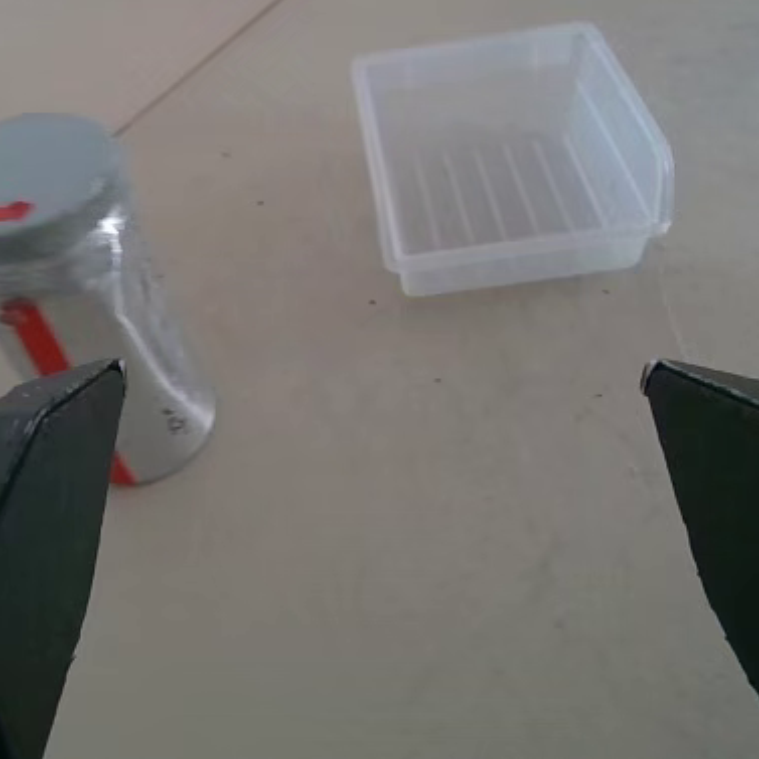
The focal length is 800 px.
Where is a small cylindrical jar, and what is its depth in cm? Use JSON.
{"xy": [27, 202], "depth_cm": 18.6}
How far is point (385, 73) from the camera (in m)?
0.330
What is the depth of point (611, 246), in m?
0.268
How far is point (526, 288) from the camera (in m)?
0.274
